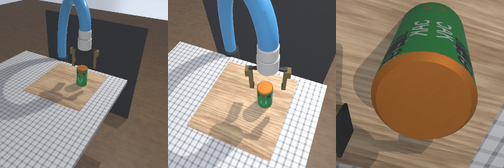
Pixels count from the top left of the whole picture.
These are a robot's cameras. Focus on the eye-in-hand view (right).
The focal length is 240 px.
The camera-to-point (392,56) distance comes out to 14 cm.
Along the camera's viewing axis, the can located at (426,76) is 14 cm out.
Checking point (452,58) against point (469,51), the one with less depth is point (452,58).
